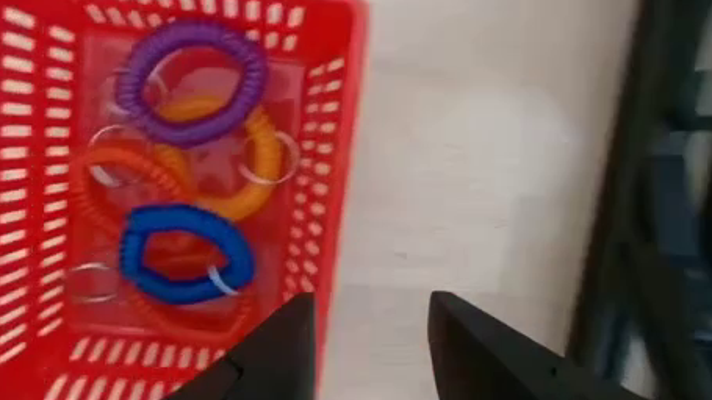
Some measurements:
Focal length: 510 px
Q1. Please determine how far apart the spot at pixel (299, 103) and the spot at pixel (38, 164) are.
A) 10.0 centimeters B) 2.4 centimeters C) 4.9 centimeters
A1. A

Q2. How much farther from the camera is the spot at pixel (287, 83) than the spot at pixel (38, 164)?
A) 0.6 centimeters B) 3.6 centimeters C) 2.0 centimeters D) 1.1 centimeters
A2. B

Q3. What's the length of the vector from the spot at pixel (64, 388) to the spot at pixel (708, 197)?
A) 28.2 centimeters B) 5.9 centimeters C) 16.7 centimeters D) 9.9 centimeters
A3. A

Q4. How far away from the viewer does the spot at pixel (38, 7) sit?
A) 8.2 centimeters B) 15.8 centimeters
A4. B

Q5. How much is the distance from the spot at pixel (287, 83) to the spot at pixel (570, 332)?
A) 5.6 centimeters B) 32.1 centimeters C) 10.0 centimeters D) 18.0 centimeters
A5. D

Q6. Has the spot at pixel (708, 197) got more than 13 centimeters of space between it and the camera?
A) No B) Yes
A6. B

